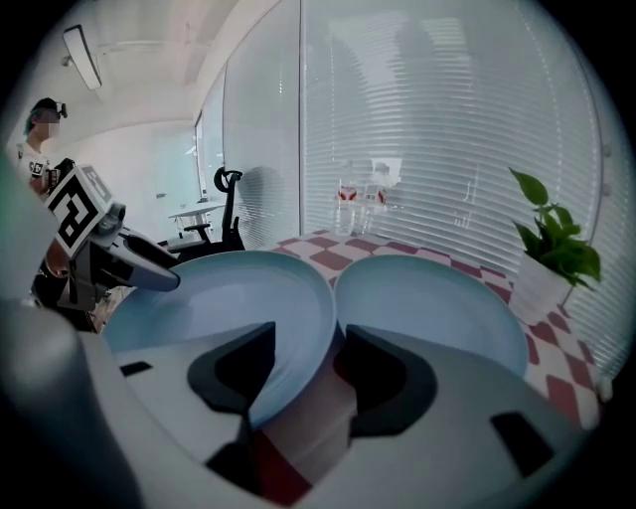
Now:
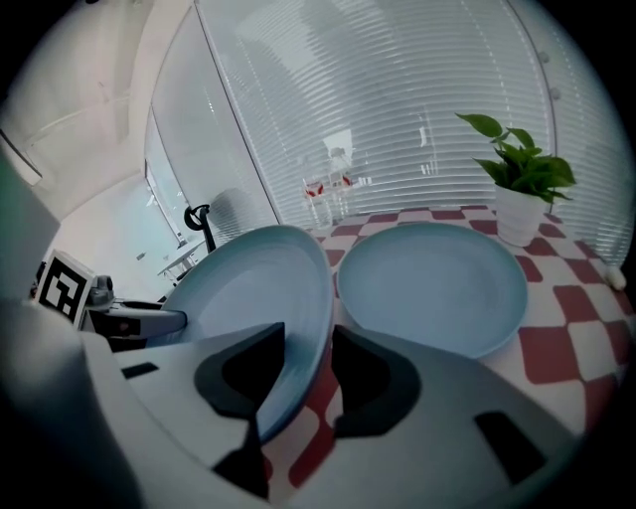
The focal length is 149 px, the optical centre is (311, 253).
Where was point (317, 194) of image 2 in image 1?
[348, 199]
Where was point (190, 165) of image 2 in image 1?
[240, 131]
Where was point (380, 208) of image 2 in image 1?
[402, 238]
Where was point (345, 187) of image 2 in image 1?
[377, 203]
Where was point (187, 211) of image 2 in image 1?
[220, 170]
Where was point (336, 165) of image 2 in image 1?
[376, 180]
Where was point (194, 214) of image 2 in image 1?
[225, 176]
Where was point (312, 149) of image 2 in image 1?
[359, 158]
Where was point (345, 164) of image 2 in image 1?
[385, 183]
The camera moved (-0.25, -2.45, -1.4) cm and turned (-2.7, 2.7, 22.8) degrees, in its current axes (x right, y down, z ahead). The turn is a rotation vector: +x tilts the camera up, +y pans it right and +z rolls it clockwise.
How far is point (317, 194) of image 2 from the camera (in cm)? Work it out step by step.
Same point in image 1: (348, 199)
Lens distortion: small
Corrected for the turn = (348, 199) rotated by (2.7, -2.7, -22.8) degrees = (316, 183)
Shift in y = 183 − 194 = -11 px
Pixels from centre = 183 − 253 = -70 px
Depth = (focal length × move down − pixels from centre × move ahead) ÷ shift = (149 × (-2.45) − (-70) × (-1.4)) ÷ (-11) = (-365.05 − 98) ÷ (-11) = -463.05 ÷ (-11) = 42.1 cm
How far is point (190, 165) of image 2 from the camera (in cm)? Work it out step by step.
Same point in image 1: (240, 131)
Lens distortion: too large to triangulate
Depth by eye ≈ 82.4 cm
